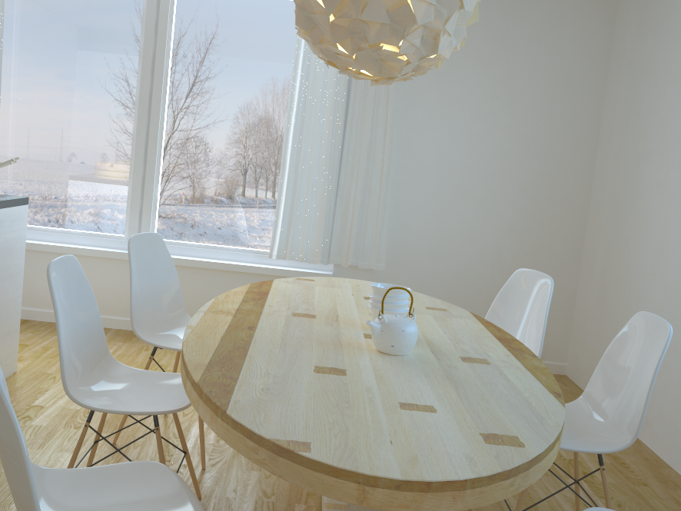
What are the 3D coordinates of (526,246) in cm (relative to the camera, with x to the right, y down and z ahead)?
(128, -7, 473)

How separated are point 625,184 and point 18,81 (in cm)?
403

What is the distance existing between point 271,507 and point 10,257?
1.89m

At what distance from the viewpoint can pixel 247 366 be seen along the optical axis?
189 centimetres

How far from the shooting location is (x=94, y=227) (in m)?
4.70

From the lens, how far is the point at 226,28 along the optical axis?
179 inches

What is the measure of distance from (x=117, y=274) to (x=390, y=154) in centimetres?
203

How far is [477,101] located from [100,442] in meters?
3.15

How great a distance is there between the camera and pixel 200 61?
180 inches

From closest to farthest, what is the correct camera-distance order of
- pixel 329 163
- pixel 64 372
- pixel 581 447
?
pixel 64 372 < pixel 581 447 < pixel 329 163

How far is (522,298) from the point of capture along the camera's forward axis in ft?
10.8

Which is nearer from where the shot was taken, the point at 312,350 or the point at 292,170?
the point at 312,350

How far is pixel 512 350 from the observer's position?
2405mm

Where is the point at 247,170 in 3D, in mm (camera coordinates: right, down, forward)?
(-643, -592, 4681)

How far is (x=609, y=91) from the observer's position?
14.9 ft

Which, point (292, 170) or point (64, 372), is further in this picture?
point (292, 170)

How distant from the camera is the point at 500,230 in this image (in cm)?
471

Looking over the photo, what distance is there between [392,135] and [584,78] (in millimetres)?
1359

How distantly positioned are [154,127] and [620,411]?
3.42 metres

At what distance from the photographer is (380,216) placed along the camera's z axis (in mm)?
4578

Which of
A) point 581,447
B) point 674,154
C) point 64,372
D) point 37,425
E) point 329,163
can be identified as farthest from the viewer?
point 329,163

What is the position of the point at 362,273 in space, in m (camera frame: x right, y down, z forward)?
(0.15, 0.13, 4.71)

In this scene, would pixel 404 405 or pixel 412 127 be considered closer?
pixel 404 405
